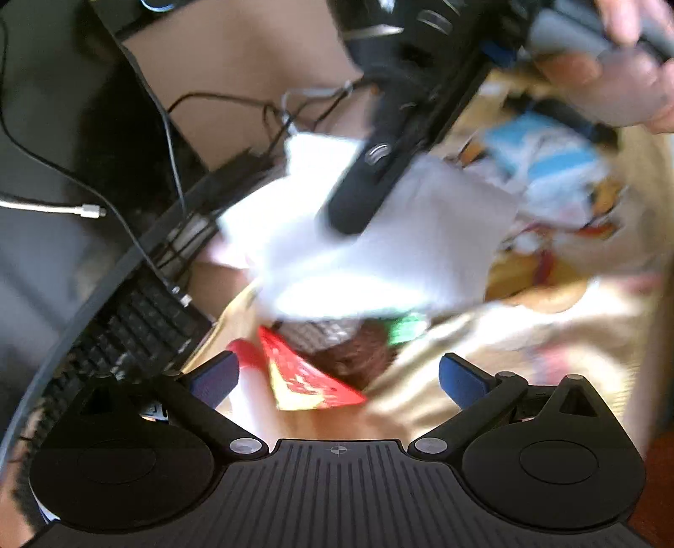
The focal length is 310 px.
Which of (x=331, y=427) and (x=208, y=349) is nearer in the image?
(x=331, y=427)

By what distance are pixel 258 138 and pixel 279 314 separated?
0.394 metres

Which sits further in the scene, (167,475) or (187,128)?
(187,128)

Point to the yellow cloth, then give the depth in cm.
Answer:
(526, 337), 17.5 cm

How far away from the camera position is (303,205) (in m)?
0.134

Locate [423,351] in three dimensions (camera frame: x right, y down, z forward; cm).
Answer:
(5.6, 4.9, 19.9)

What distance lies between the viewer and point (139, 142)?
217 millimetres

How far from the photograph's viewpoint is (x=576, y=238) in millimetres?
198

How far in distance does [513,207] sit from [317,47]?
48.3 centimetres

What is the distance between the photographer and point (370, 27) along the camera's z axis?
0.305 metres

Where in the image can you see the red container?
[307, 374]

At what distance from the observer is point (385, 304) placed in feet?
0.441

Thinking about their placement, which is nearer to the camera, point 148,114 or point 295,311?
point 295,311

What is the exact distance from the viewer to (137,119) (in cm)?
20.7

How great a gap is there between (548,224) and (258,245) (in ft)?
0.742

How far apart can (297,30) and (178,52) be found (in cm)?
20.1

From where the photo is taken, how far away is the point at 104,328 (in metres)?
0.265

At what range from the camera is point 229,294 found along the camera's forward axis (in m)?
0.303

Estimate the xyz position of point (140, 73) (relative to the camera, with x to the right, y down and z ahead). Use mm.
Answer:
(-172, -177, 191)
